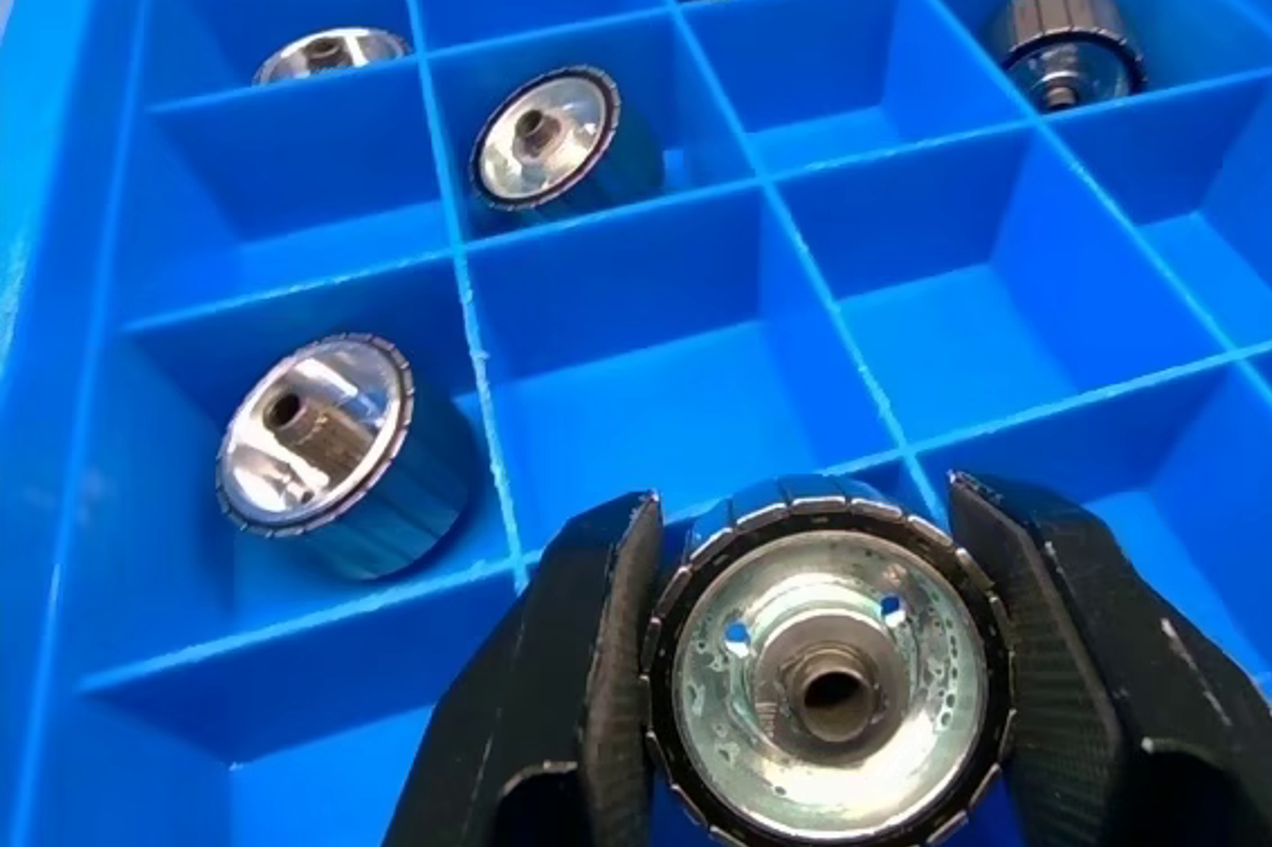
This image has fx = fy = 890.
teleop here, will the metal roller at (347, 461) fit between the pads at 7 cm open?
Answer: yep
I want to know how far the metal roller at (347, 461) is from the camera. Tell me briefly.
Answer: 12.6 cm.
